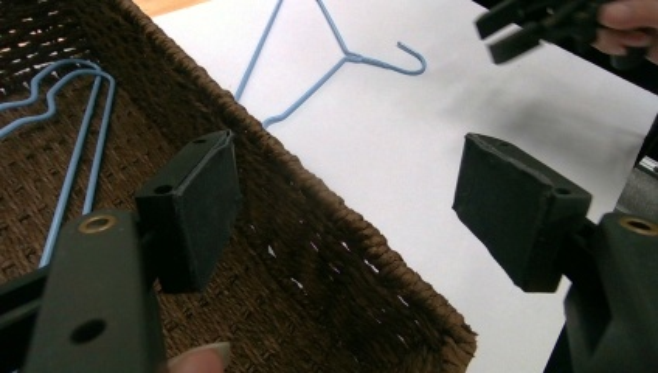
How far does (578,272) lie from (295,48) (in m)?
0.378

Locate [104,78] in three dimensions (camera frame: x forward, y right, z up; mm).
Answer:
(310, -208, 100)

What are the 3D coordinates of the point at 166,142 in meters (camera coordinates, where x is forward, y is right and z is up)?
(0.282, -0.136, 0.037)

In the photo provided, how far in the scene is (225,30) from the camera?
39.3cm

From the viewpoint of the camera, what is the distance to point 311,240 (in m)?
0.165

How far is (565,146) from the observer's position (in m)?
0.370

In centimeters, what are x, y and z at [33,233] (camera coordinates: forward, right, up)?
(22.2, -19.7, -3.1)

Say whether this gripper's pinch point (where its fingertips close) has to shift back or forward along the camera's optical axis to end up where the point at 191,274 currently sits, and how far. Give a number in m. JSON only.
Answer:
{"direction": "back", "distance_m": 0.027}

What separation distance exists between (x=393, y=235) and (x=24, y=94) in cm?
33.4

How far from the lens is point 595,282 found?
0.227ft

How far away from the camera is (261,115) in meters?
0.322

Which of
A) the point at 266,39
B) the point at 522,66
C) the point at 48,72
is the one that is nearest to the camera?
the point at 48,72

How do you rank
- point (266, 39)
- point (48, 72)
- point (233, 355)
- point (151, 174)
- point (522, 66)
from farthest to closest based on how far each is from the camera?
point (522, 66), point (266, 39), point (48, 72), point (151, 174), point (233, 355)

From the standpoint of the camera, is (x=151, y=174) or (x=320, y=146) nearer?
(x=151, y=174)

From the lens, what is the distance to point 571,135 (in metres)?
0.384

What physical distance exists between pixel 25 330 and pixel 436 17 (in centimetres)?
55.5

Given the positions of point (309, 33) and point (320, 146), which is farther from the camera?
point (309, 33)

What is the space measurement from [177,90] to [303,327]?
0.164 m

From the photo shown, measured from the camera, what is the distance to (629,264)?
2.40 inches

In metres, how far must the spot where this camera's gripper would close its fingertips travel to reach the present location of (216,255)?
0.045

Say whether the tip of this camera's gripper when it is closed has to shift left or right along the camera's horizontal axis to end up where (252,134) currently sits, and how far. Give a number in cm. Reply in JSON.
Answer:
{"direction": "left", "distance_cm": 4.0}

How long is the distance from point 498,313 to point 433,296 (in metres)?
0.165

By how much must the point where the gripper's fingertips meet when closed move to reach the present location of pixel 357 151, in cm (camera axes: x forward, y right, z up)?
(20.8, 2.2, 2.8)

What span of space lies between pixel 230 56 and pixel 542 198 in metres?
0.360

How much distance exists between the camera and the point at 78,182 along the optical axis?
0.814 ft

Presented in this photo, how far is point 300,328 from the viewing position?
0.215 m
